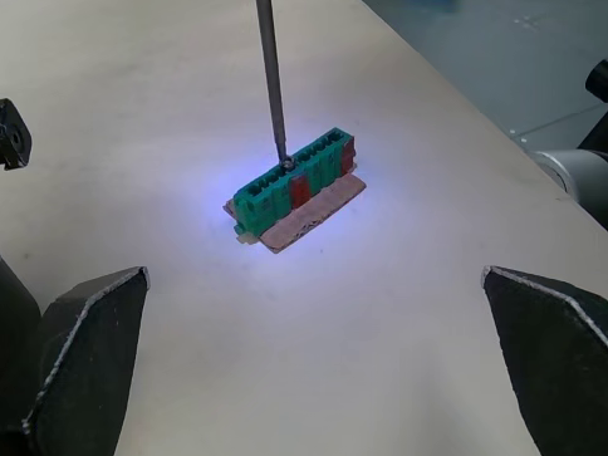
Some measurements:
Find the small green-and-brown block and give the pixel. Not visible? Then just say "N/A".
(299, 191)
How far off is the point at (586, 431) from whoever took this picture? Measure in cm. Roughly is fine.
Around 7cm
What is the distance between the camera and the point at (253, 431)? Measure in cm. Roughly is fine.
Around 12cm
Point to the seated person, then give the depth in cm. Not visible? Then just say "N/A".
N/A
